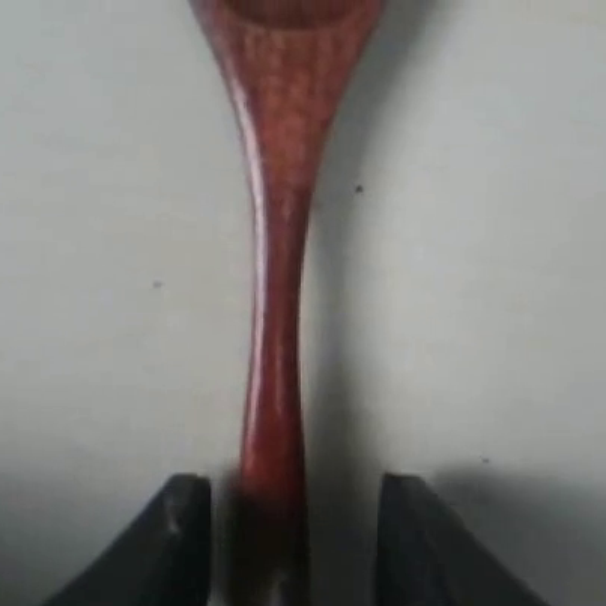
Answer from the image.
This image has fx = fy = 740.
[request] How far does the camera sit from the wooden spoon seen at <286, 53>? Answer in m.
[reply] 0.109 m
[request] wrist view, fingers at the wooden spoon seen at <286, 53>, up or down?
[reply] up
